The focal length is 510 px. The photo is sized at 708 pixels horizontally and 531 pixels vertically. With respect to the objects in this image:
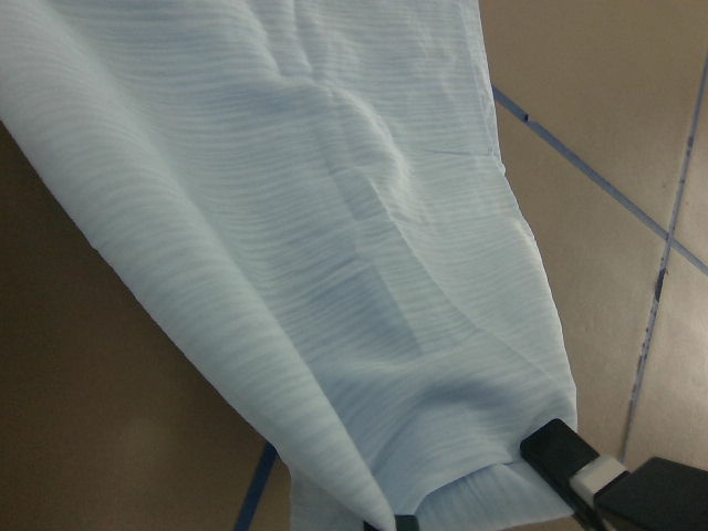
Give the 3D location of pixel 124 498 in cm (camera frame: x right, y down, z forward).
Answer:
(-11.6, 11.6, 25.8)

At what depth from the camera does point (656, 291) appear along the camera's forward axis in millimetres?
532

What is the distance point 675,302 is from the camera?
0.55 m

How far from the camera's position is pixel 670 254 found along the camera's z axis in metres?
0.55

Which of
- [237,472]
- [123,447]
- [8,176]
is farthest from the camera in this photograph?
[237,472]

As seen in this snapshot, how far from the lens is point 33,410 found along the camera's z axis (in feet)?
0.79

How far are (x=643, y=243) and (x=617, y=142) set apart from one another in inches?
4.14

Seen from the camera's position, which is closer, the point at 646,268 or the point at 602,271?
the point at 602,271

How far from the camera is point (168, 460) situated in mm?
270

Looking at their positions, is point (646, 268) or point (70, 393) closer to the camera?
point (70, 393)

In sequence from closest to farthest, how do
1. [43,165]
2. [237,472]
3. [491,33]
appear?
[43,165] → [237,472] → [491,33]

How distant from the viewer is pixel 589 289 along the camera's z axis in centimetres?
46.8

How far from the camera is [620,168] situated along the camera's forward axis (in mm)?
506

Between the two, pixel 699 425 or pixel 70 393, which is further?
pixel 699 425

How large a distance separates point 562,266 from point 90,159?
386mm

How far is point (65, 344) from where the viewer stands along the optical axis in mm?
249

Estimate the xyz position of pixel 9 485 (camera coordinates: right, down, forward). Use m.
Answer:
(-0.158, 0.099, 0.234)

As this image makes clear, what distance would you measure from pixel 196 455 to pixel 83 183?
0.535 feet

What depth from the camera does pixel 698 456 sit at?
1.829ft

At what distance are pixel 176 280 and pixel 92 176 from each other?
47 mm

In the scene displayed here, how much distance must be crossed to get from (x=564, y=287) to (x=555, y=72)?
0.623 feet

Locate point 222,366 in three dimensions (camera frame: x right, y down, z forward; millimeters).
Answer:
(-45, 34, 178)

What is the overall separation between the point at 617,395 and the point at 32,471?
474 millimetres
